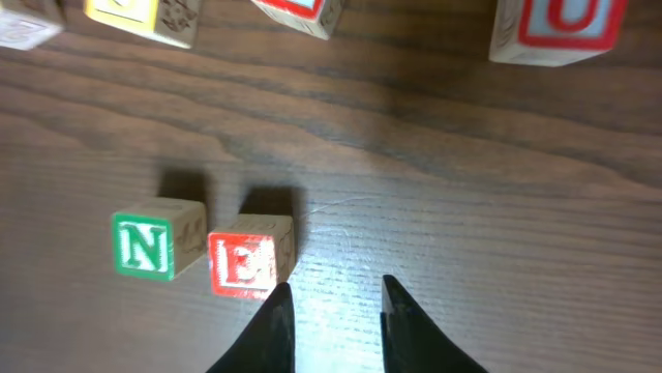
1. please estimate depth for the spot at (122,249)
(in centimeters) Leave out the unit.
15.3
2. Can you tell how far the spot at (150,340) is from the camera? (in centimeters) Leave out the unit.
19.8
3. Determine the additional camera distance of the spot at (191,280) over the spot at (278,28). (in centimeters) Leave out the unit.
3.2
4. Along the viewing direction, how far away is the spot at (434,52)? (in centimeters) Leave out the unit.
14.4
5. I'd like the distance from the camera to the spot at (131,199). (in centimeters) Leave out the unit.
18.2
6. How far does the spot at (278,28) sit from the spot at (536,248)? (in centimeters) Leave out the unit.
15.5
